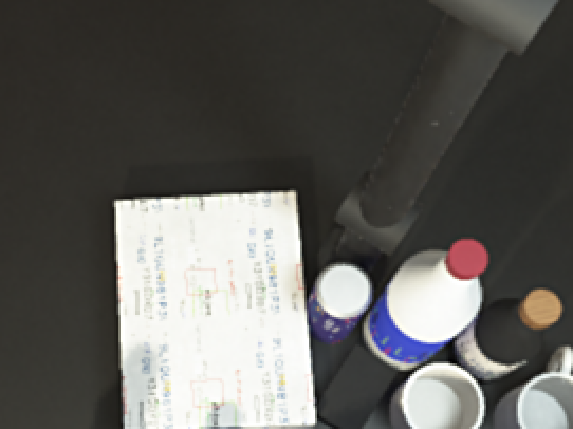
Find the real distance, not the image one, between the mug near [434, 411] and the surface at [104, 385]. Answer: Approx. 33.7 cm
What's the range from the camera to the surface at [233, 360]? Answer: Approx. 111.7 cm
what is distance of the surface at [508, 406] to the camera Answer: Approx. 112.8 cm
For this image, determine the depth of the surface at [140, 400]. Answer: Approx. 109.7 cm
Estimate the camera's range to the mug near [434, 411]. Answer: Approx. 117.1 cm
